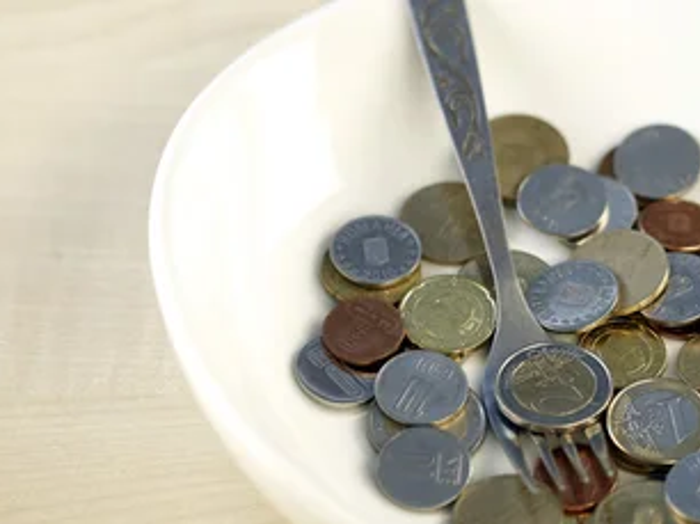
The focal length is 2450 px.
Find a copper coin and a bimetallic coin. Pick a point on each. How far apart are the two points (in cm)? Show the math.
Copper coin: pixel (575, 486), depth ≈ 53.0 cm
Bimetallic coin: pixel (552, 387), depth ≈ 54.5 cm
Offset in the image plane ≈ 2.1 cm
Depth offset = 54.5 − 53.0 = 1.5 cm
Distance = √(offset in the image plane² + depth offset²) = √(2.1² + 1.5²) = 2.6 cm
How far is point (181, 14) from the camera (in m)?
0.669
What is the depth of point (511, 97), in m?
0.621
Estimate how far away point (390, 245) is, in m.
0.584
